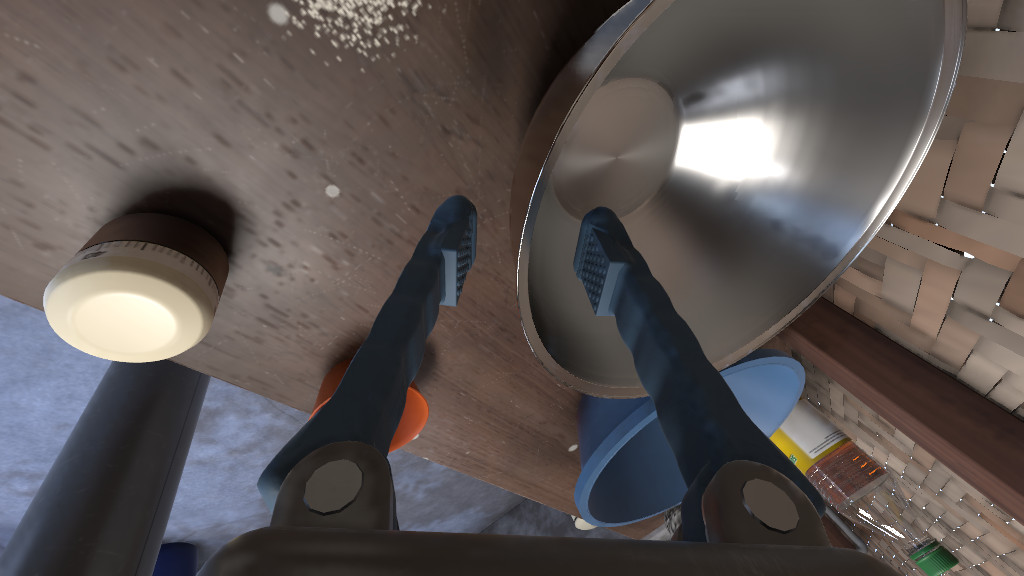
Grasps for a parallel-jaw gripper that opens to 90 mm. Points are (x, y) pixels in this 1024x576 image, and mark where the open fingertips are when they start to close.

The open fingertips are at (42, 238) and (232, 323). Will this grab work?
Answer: Yes

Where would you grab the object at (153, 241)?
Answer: [[38, 249], [237, 313]]

